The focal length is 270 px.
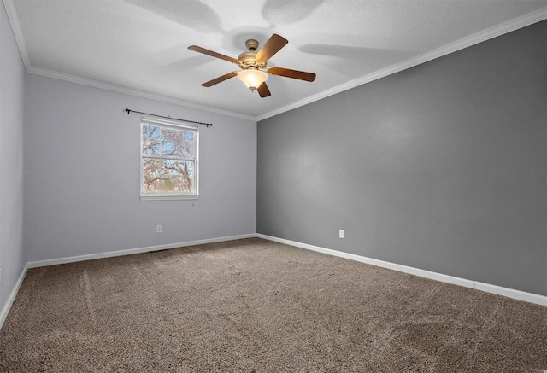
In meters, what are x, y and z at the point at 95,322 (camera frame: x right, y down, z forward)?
(-1.33, 1.01, 1.99)

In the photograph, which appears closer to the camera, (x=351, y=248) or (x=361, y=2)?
(x=361, y=2)

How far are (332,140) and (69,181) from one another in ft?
12.4

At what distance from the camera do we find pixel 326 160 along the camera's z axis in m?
4.23

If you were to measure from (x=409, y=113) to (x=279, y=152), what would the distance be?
2.40 metres

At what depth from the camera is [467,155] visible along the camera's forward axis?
9.07ft

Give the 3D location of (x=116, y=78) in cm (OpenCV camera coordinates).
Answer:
(-216, -149, 368)

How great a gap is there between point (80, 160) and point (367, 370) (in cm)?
415

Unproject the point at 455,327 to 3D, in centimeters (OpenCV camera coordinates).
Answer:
(131, 102, 193)

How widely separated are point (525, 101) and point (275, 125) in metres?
3.58

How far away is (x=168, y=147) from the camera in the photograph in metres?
4.57

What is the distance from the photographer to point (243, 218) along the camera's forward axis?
5.43 meters

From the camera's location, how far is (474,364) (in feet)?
5.01

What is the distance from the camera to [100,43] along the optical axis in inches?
111

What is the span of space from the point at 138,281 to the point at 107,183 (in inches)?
70.2

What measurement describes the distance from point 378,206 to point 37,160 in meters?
4.45

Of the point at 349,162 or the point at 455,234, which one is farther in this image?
the point at 349,162

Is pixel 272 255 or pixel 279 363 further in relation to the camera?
pixel 272 255

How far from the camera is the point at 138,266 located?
3.43 meters

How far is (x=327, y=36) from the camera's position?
8.77ft

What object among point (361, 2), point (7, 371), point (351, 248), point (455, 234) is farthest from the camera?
point (351, 248)

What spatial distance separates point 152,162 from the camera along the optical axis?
14.5 ft

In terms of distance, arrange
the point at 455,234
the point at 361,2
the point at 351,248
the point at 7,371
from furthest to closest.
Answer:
the point at 351,248, the point at 455,234, the point at 361,2, the point at 7,371
